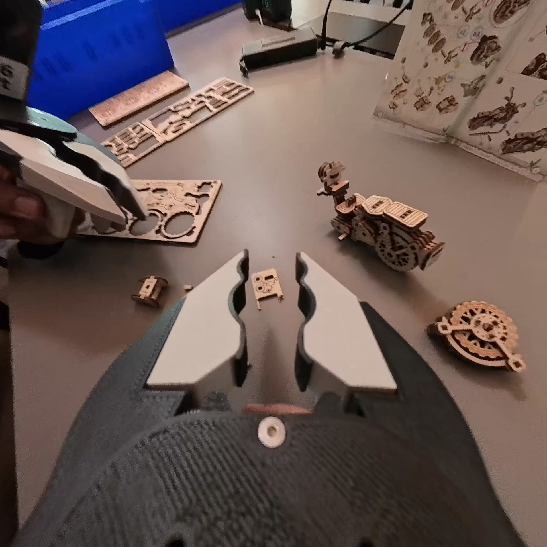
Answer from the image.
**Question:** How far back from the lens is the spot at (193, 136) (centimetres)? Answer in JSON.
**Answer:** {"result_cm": 32.7}

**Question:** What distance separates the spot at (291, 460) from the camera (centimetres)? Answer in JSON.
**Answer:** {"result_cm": 4.6}

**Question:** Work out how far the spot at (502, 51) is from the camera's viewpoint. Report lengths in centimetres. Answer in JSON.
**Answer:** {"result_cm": 18.8}

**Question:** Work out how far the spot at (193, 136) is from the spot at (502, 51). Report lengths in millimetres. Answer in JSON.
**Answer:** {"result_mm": 332}

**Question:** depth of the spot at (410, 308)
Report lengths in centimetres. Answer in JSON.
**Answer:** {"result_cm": 16.5}

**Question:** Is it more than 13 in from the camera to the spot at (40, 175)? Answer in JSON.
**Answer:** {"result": false}

